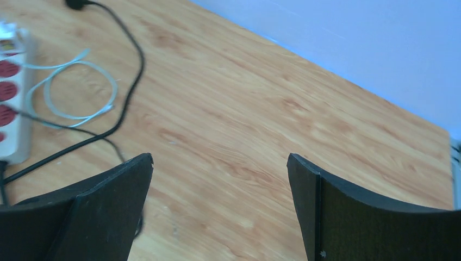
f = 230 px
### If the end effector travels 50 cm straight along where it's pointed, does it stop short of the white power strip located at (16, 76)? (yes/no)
No

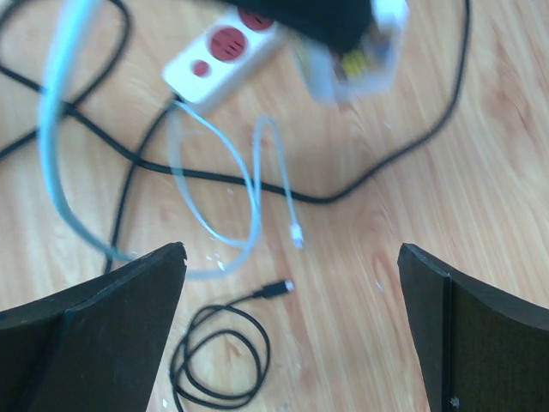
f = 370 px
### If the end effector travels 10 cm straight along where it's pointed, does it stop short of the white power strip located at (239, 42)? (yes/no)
Yes

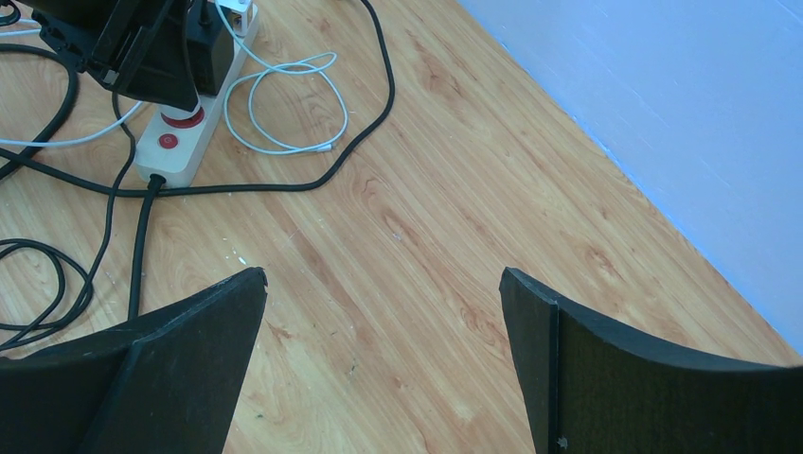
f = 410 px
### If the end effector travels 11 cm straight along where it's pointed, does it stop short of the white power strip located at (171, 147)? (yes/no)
Yes

